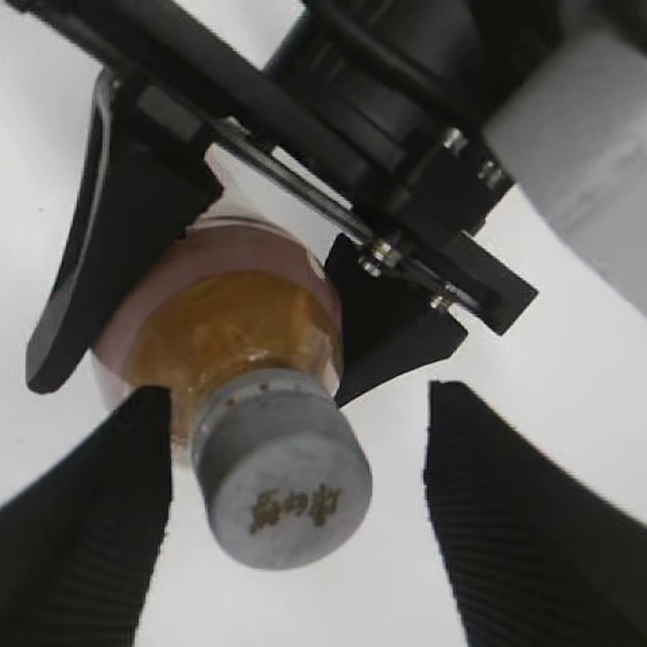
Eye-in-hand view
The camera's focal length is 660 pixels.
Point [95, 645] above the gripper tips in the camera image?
no
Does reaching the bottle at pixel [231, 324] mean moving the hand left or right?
left
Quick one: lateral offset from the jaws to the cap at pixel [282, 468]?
left 0.4 cm
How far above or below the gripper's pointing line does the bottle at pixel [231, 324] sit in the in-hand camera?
up 1.1 cm
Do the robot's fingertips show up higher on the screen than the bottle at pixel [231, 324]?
no
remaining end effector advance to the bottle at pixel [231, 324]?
~2.6 cm
